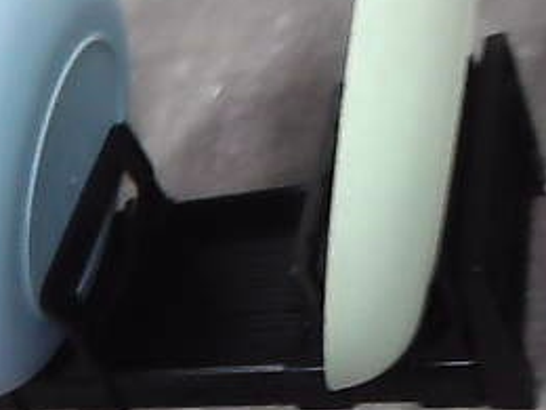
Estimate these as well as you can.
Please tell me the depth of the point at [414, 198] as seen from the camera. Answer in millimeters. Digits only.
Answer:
256
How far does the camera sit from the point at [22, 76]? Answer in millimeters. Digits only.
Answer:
320
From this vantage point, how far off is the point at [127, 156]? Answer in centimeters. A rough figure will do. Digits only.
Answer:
44
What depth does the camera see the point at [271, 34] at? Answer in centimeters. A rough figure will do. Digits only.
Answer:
59
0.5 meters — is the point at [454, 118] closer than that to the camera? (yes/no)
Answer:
yes
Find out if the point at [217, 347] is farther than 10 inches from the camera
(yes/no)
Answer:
yes
